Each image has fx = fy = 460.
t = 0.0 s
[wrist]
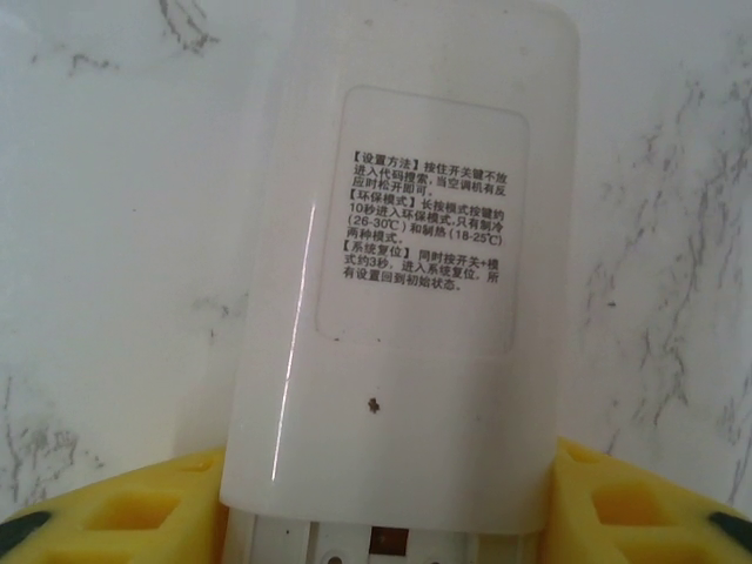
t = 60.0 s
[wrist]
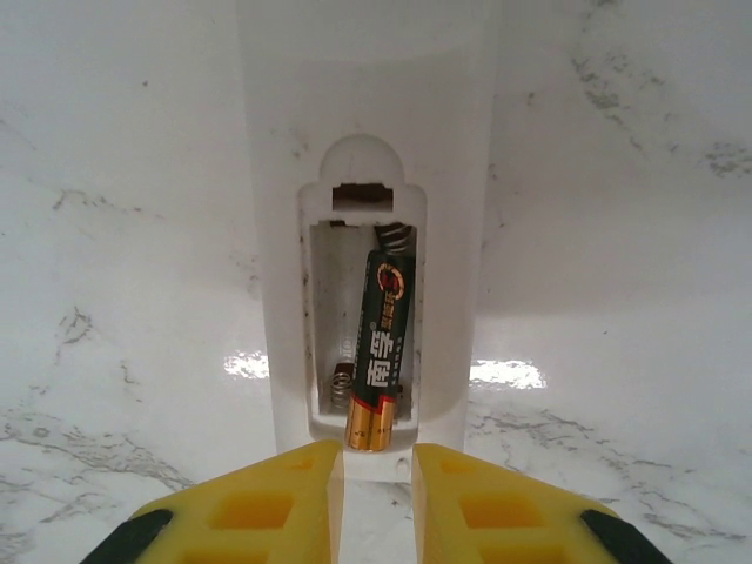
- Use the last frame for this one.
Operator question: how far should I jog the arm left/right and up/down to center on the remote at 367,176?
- left: 2 mm / up: 54 mm
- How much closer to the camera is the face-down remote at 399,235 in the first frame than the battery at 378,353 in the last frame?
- 25 mm
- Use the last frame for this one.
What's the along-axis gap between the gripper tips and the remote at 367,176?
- 20 mm
